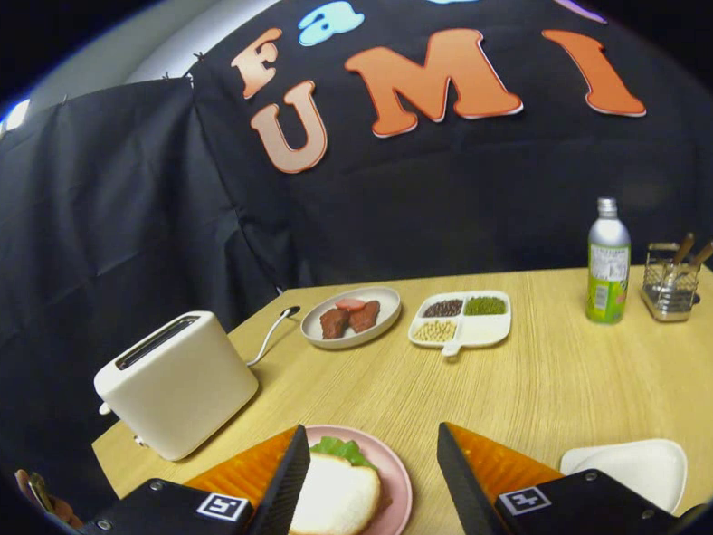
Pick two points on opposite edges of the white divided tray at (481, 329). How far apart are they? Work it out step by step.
Actual size ≈ 15.9 cm
Edges: (409, 327), (510, 319)
Size in pixels = √((510 − 409)² + (327 − 319)²) = 101 px
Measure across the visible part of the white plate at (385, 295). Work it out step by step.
Actual size ≈ 19.9 cm
Edges: (303, 333), (400, 304)
Size in pixels = √((400 − 303)² + (333 − 304)²) = 101 px
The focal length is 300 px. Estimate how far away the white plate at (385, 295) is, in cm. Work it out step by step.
Depth = focal length × actual size / size in pixels = 300 × 19.9 / 101 = 59.1 cm
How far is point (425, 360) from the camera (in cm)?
40.0
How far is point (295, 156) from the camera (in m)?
0.804
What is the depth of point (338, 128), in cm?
68.0
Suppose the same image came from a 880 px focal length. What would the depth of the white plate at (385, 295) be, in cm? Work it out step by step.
Depth = focal length × actual size / size in pixels = 880 × 19.9 / 101 = 173.4 cm
